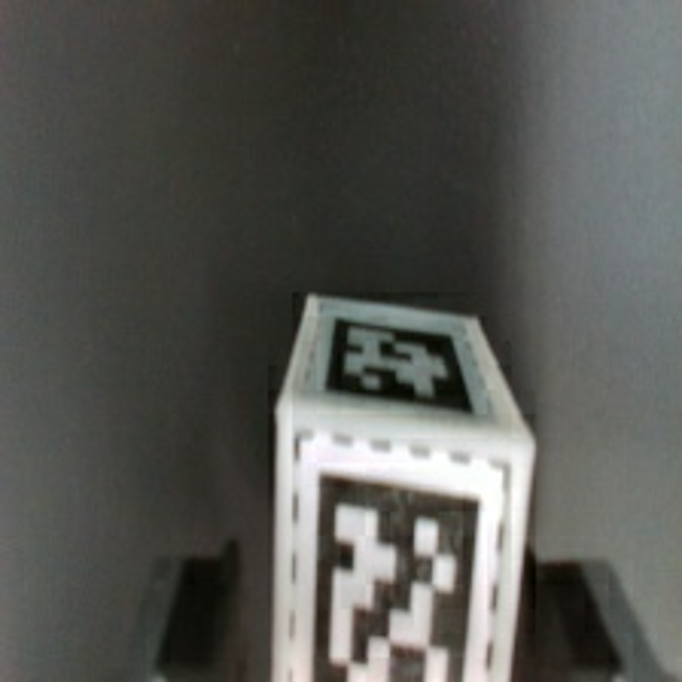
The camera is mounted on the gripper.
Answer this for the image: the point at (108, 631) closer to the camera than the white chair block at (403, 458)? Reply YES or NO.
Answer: NO
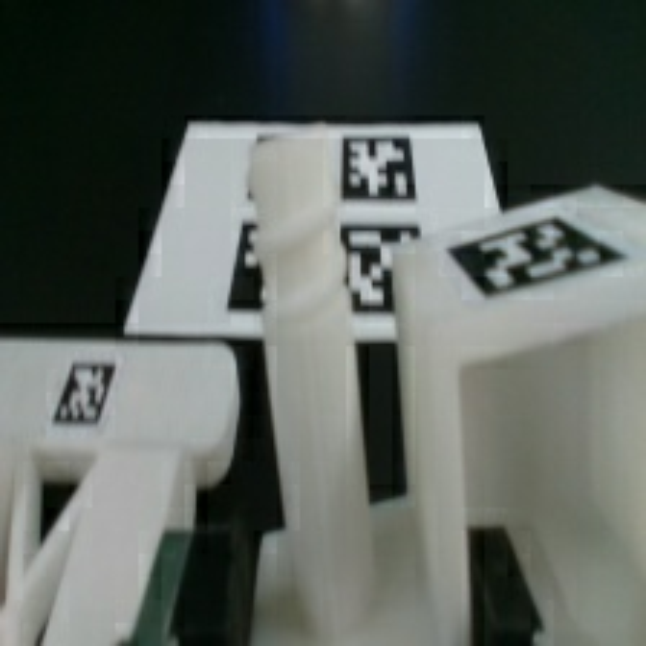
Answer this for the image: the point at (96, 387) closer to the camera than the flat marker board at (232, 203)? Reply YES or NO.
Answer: YES
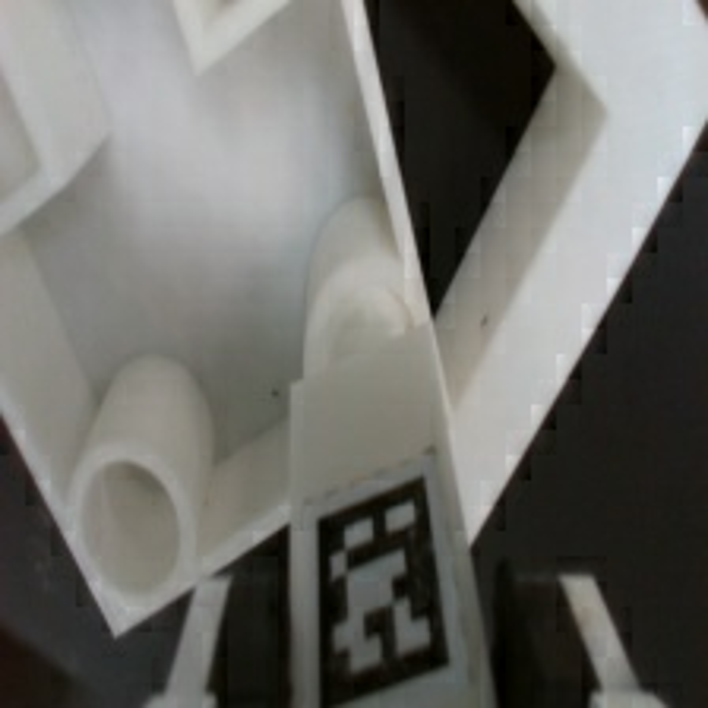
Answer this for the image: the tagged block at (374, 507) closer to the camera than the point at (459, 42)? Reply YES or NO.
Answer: YES
